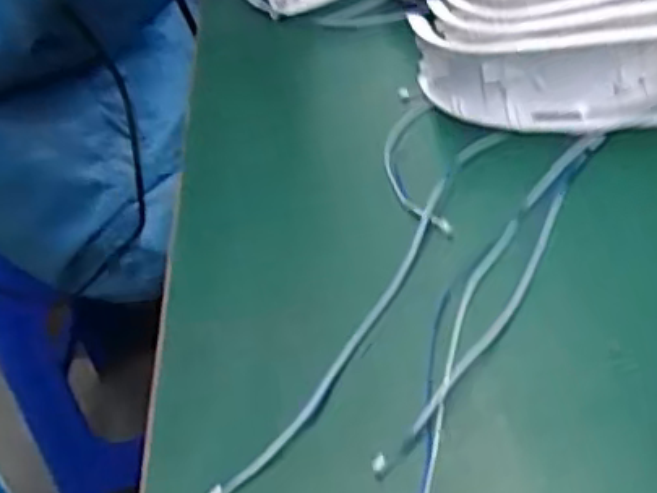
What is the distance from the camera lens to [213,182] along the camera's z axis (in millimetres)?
764

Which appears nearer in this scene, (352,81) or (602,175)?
(602,175)

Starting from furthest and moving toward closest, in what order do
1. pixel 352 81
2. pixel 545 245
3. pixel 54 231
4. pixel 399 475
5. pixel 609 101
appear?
pixel 54 231
pixel 352 81
pixel 609 101
pixel 545 245
pixel 399 475

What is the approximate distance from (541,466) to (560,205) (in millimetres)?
139

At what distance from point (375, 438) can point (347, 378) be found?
35 millimetres

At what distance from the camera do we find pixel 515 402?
347mm

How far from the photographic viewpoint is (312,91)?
66.7 centimetres

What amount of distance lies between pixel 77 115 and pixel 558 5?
460 millimetres

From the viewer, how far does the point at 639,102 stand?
443 mm

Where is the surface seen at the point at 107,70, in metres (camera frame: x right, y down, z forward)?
(-0.179, -0.147, 0.784)

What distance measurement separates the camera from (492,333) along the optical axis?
368 mm

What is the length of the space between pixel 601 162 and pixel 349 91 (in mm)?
269

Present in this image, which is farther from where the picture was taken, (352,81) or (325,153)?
(325,153)

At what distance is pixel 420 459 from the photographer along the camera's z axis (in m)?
0.325

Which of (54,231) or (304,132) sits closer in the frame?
(304,132)

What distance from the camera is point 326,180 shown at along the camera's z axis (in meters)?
0.734

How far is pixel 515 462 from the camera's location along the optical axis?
1.077 feet

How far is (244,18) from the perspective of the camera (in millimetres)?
641

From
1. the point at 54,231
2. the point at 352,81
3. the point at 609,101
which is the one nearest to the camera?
the point at 609,101

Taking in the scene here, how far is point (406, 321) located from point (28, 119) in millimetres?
514

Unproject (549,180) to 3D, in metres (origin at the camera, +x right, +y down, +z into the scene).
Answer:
(0.106, -0.032, 0.425)

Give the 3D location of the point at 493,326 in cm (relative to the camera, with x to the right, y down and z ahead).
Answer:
(6.8, 3.3, 36.9)

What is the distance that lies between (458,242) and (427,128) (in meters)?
0.105
